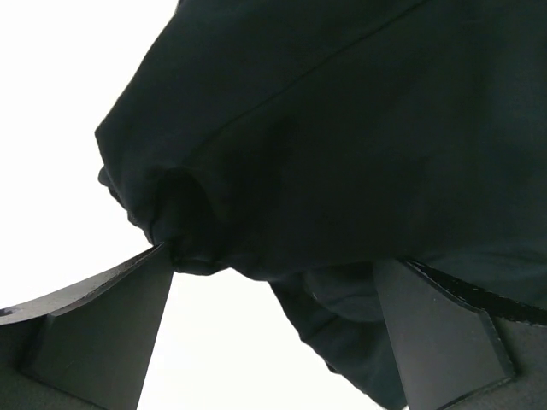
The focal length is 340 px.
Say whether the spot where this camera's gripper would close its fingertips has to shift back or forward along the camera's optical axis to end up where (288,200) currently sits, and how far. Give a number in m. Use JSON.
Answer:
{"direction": "back", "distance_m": 0.023}

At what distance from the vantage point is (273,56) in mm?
98

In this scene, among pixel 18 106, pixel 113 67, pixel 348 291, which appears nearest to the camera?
pixel 348 291

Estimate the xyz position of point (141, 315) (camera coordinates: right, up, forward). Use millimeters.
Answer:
(-46, -36, 114)

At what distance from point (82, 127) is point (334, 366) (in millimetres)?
199

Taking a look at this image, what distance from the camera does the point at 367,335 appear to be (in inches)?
7.02

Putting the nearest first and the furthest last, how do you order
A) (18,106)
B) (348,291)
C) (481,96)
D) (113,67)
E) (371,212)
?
(481,96), (371,212), (348,291), (113,67), (18,106)

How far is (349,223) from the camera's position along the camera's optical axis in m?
0.120

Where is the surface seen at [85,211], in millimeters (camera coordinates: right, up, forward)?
(-135, -1, 238)

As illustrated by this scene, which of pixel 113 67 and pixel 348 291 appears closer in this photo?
pixel 348 291

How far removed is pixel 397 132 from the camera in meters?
0.103

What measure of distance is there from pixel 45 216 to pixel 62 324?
227mm

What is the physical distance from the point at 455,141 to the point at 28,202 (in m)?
0.288

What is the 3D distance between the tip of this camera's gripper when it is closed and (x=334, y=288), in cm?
3.2

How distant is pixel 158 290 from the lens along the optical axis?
130 mm

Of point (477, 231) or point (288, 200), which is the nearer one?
point (477, 231)

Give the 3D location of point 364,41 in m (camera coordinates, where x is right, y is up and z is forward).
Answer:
(0.025, 0.047, 0.092)

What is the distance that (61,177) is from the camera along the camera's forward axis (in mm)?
226

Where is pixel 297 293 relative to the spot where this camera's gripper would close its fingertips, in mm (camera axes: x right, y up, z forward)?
(14, -28, 31)

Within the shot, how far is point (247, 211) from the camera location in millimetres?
136

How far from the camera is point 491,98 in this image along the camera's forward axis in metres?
0.090

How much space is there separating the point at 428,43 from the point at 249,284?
17.4 cm

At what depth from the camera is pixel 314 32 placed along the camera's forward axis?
0.306 feet

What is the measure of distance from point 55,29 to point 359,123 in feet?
0.522

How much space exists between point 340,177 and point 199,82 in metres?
0.055

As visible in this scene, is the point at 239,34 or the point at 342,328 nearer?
the point at 239,34

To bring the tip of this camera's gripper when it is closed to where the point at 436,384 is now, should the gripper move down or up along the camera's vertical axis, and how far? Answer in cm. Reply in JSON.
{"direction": "down", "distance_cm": 3.1}
